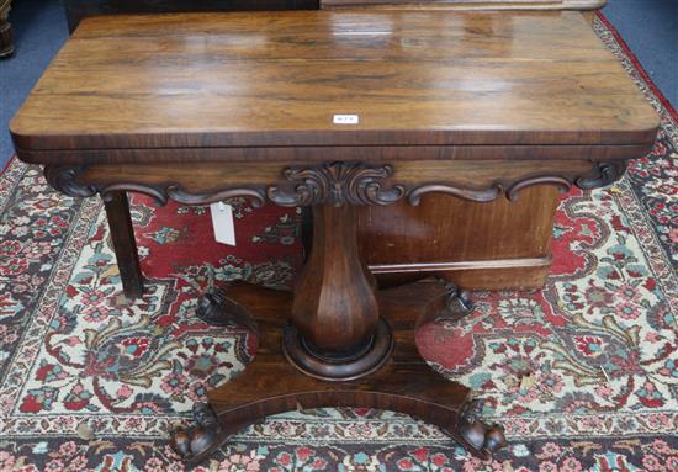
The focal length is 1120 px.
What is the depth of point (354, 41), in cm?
173.0
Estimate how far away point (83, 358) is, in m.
2.07
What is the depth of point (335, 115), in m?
1.52
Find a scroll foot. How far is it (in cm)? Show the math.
Position in the image: (199, 435)
Edge pixels: (183, 459), (213, 412)
Size in pixels = √((213 - 183)² + (459 - 412)²) = 56 px
Real size ≈ 9.3 cm
Depth = focal length · real size / size in pixels = 1120 · 9.3 / 56 = 186.0 cm
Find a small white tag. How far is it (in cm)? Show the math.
Position in the image: (223, 223)
Edge pixels: (218, 202), (228, 244)
Size in pixels = √((228 - 218)² + (244 - 202)²) = 43 px
Real size ≈ 7.5 cm
Depth = focal length · real size / size in pixels = 1120 · 7.5 / 43 = 195.3 cm
